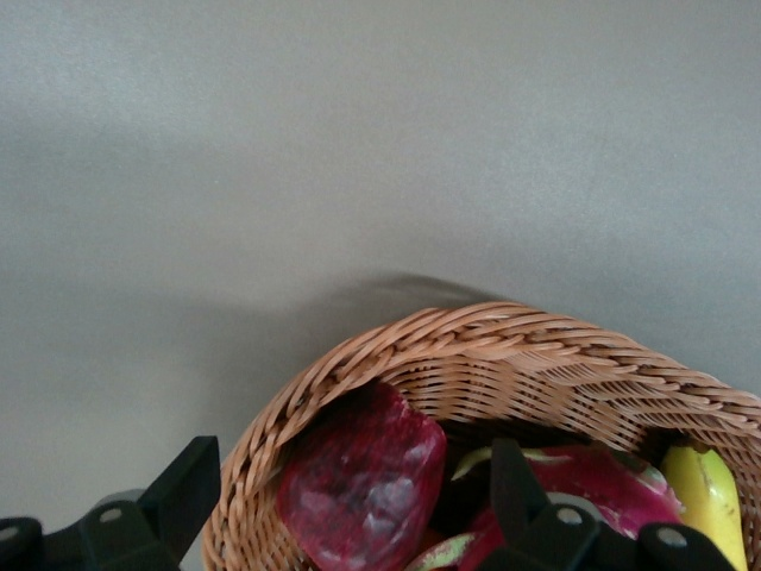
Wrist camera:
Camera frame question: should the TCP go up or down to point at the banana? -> down
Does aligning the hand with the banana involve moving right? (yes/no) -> Yes
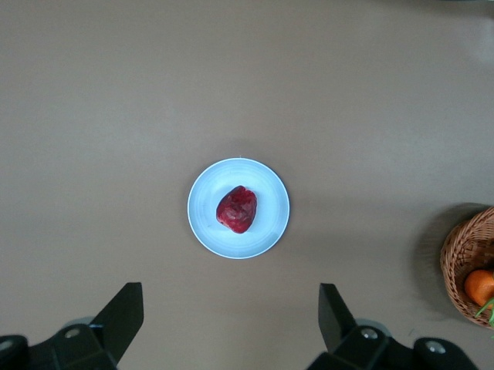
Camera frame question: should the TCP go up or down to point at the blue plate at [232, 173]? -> up
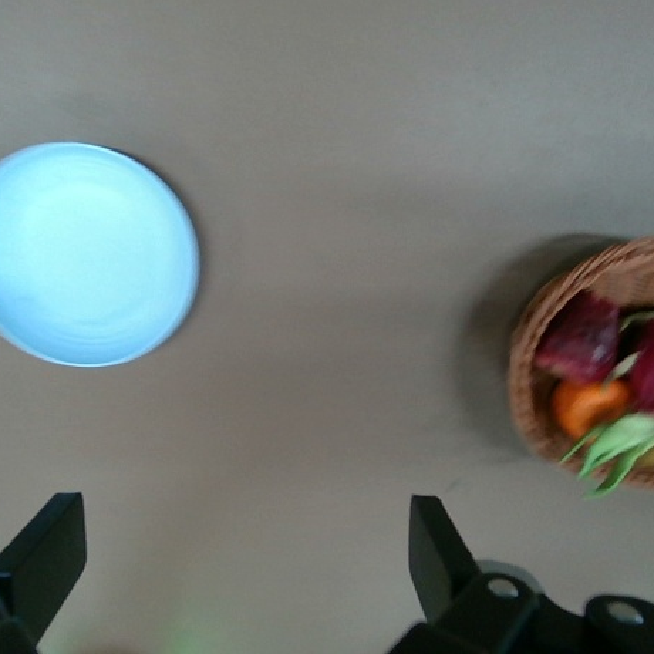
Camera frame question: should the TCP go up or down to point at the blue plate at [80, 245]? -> up
